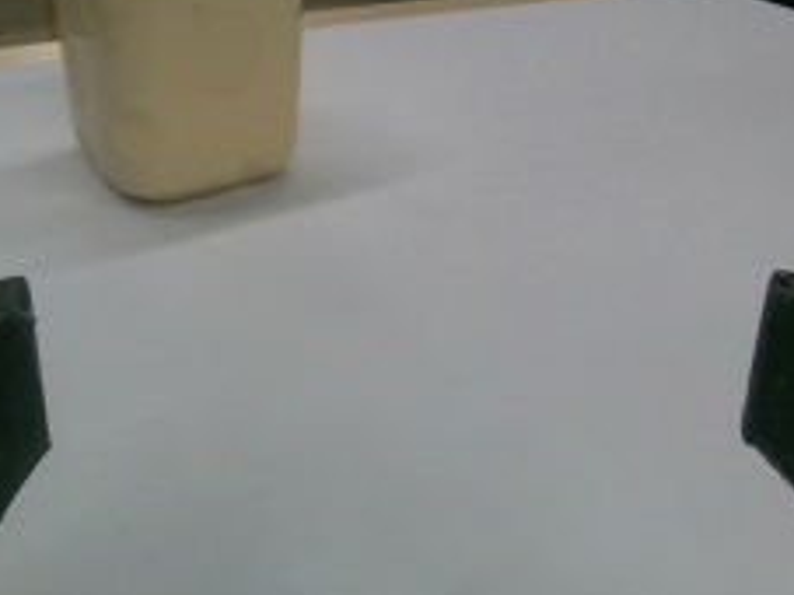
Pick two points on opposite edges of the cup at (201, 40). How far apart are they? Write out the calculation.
Physical size: about 9.4 cm
Endpoints: (61, 40), (299, 40)
Size in the image = 299 - 61 = 238 px
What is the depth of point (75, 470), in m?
0.195
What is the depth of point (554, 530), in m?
0.187
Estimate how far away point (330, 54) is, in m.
0.472
